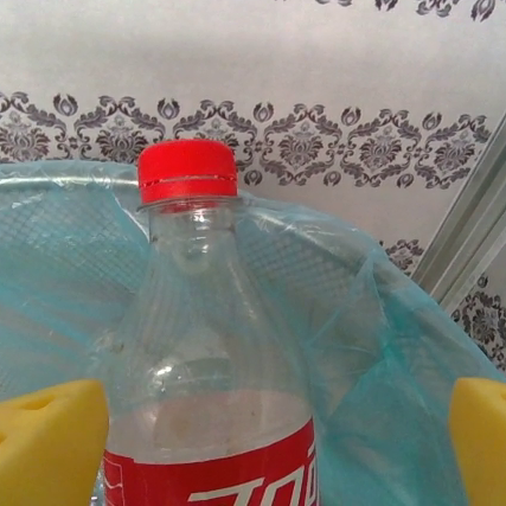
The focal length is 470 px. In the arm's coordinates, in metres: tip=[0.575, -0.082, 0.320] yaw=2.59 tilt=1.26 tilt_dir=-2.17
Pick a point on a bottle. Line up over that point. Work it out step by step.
Bottle: at (206, 378)
Going straight down, the gripper lands at: (264, 450)
Offset right in the picture ~ -0.015 m
Offset up in the picture ~ 0.013 m
Picture right, in the arm's axes = (cos(yaw), sin(yaw)) = (cos(2.59), sin(2.59)) = (-0.852, 0.524)
Picture up, in the arm's axes = (-sin(yaw), cos(yaw)) = (-0.524, -0.852)
Move = offset right * picture right + offset up * picture up = -0.015 * (-0.852, 0.524) + 0.013 * (-0.524, -0.852) = (0.006, -0.019) m
New position = tip + move = (0.575, -0.082) + (0.006, -0.019) = (0.581, -0.101) m
Length of the move = sqrt(0.006**2 + (-0.019)**2) = 0.01992 m
Lined up already (within 0.02 m)? 0.01992 < 0.02, so yes
